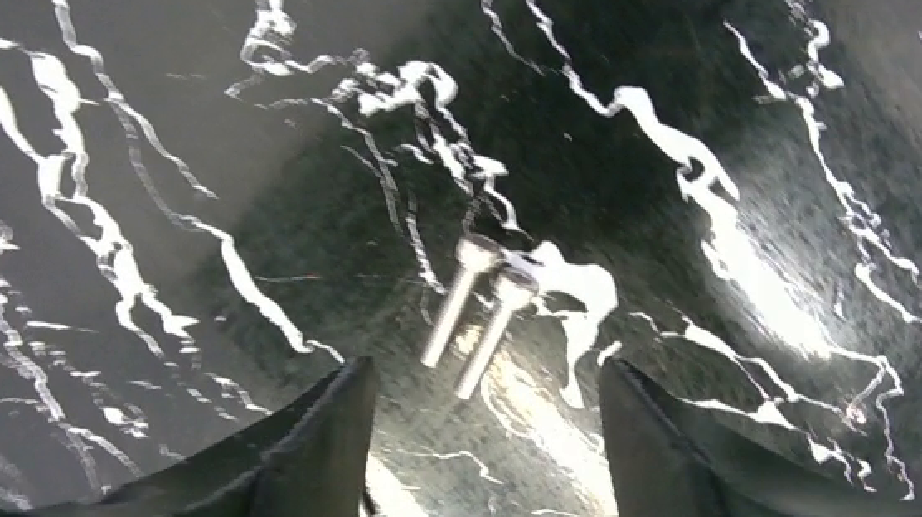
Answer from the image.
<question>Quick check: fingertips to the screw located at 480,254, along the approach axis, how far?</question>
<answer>About 5.6 centimeters.</answer>
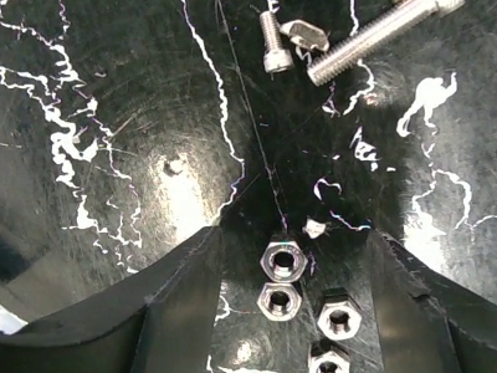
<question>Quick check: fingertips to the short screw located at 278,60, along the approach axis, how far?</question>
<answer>About 3.7 centimeters.</answer>
